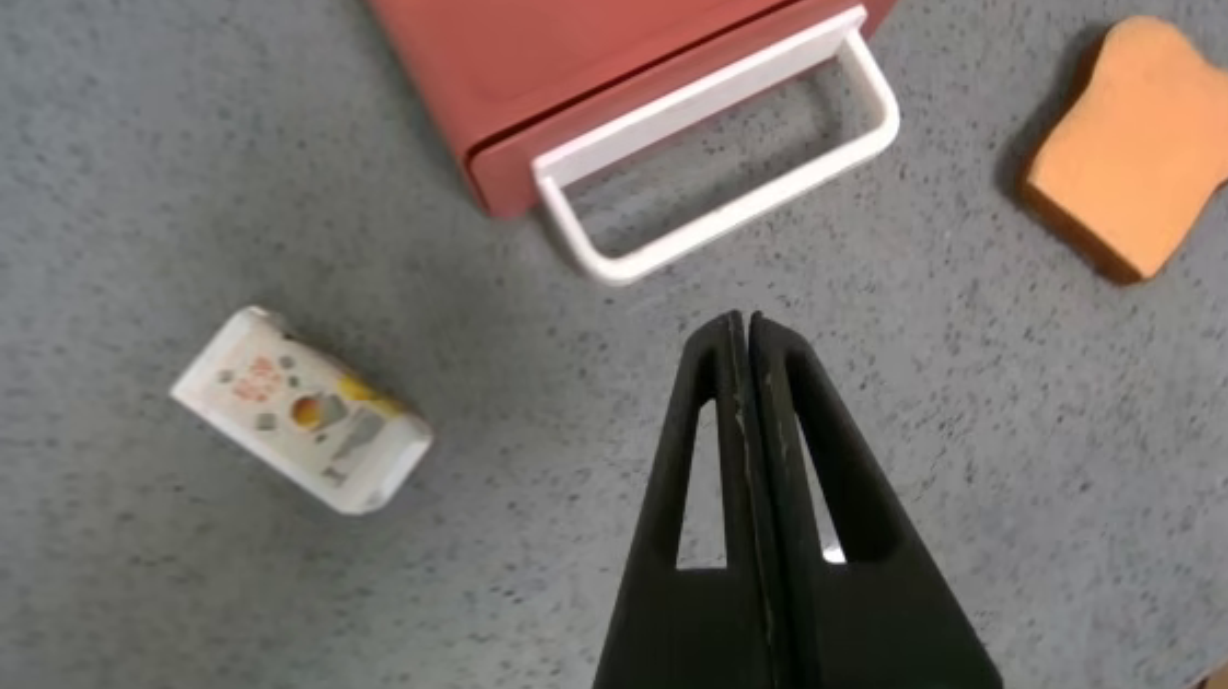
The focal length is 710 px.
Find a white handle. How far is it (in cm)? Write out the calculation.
Location: (824, 42)
Opposite edges: (561, 231), (878, 73)
Size in the image = sqrt((878 - 561)**2 + (231 - 73)**2) = 354 px
Real size ~ 14.8 cm
Distance = focal length * real size / size in the image = 710 * 14.8 / 354 = 29.7 cm
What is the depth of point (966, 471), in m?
0.329
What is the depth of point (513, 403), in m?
0.305
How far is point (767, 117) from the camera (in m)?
0.334
